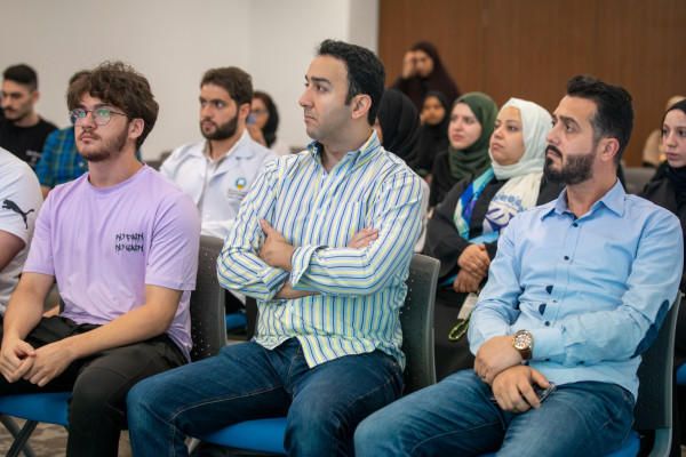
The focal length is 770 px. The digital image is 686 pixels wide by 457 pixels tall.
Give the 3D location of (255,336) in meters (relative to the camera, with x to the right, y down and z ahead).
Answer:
(-0.26, 0.32, 2.29)

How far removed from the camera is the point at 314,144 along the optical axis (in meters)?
2.35

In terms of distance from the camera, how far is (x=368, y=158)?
2.28m

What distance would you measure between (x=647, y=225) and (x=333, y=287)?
2.67 feet

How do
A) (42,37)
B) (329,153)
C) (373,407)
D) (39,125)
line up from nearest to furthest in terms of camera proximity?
(373,407) < (329,153) < (39,125) < (42,37)

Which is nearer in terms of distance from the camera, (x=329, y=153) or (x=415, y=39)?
(x=329, y=153)

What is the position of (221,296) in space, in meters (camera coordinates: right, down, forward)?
(-0.37, 0.21, 2.36)

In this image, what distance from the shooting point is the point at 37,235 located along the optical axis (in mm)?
2426

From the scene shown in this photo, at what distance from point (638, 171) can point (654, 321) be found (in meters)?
3.00

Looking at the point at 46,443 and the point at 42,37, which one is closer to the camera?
the point at 46,443

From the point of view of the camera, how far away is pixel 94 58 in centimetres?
725

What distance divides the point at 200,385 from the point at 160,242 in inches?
19.3

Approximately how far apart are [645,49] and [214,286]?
580 centimetres

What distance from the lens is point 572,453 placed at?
1.70 m

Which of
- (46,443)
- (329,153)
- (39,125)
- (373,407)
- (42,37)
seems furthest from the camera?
(42,37)

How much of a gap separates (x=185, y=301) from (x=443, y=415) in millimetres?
936

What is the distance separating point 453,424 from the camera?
1829 mm

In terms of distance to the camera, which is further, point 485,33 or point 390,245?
point 485,33

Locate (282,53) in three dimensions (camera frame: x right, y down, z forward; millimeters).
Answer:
(-587, -1717, 7582)

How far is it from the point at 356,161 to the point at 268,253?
1.24 feet

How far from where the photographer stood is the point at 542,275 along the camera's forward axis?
80.7 inches

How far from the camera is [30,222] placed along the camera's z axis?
103 inches

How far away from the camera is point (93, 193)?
2.41m
